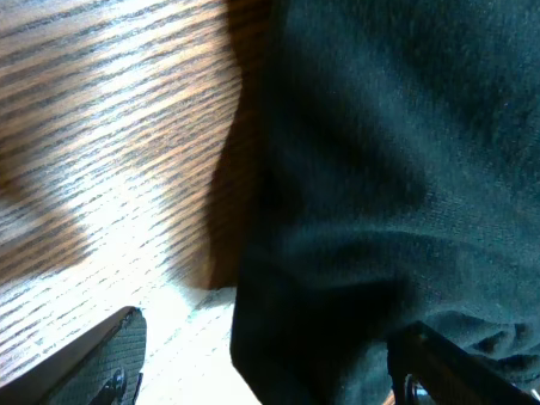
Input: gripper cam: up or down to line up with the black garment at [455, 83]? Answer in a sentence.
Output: To point straight at the black garment at [455, 83], the robot's hand shifts in its camera picture up.
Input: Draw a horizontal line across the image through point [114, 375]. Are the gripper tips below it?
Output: No.
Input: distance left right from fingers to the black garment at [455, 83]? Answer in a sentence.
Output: The off-center distance of the black garment at [455, 83] from the gripper centerline is 51 millimeters to the right.
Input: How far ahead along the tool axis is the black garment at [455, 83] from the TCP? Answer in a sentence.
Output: Depth-wise, along the approach, the black garment at [455, 83] lies in front of the fingers by 37 millimeters.
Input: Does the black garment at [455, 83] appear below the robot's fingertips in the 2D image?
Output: No.
